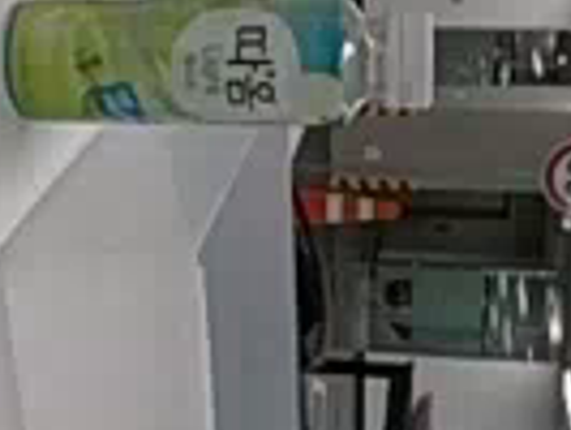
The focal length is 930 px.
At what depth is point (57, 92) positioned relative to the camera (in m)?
0.387

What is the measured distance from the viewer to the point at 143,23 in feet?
1.240

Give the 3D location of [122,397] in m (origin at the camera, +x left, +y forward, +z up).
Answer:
(0.073, 0.414, -0.080)

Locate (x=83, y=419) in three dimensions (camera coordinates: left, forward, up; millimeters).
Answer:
(92, 423, -91)

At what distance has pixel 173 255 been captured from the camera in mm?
382

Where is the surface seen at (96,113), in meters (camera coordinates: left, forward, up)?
(0.082, 0.393, 0.044)

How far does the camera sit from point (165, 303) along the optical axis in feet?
1.284

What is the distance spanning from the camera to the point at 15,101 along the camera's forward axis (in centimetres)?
39.6

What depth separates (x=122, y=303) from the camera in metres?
0.394

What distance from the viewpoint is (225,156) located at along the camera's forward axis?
18.03 inches

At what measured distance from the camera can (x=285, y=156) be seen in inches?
25.30

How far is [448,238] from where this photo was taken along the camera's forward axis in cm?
972.0
